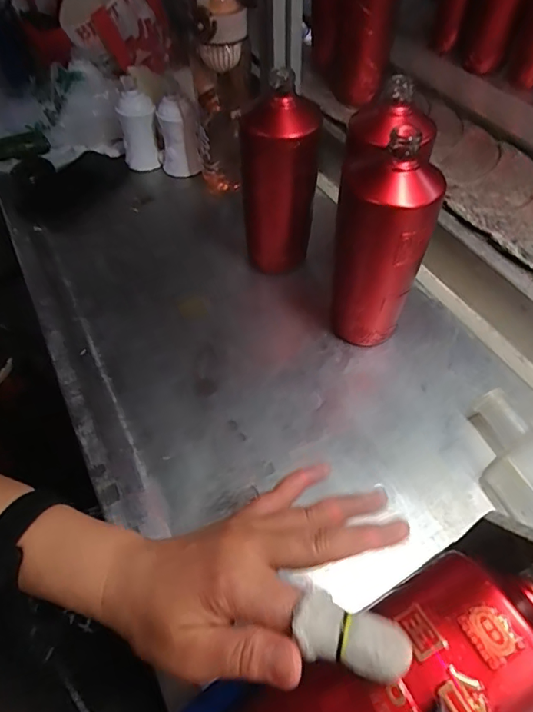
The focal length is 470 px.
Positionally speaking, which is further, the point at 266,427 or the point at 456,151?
the point at 456,151

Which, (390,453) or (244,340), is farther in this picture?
(244,340)

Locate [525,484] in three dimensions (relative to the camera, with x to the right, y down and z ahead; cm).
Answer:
(20.5, 10.1, 37.0)

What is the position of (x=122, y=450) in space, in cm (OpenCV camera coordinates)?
(-13.2, 8.7, 43.0)

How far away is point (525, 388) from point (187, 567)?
0.394m

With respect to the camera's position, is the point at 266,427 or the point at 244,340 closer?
the point at 266,427

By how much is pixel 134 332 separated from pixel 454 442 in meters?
0.354

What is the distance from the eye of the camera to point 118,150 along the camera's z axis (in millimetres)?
770

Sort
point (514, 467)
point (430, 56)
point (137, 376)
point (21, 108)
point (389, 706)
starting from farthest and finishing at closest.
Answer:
point (430, 56)
point (21, 108)
point (137, 376)
point (514, 467)
point (389, 706)

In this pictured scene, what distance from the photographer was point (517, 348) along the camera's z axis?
55.5cm

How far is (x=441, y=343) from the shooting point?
51.9 cm

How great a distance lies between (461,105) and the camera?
81.8 cm

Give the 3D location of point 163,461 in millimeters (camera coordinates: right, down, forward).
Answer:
(-94, 96, 426)

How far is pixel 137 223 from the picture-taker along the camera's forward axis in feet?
2.174

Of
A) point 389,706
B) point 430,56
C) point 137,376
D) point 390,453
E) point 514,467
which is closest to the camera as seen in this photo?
point 389,706

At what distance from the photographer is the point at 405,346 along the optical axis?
516 millimetres

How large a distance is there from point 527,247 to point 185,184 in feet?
1.594

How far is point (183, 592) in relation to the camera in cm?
24.5

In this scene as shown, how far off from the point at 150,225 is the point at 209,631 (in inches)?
21.73

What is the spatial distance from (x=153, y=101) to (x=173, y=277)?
1.080ft

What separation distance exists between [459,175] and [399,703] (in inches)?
26.01

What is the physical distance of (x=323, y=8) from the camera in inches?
33.68

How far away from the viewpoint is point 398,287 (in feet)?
1.464
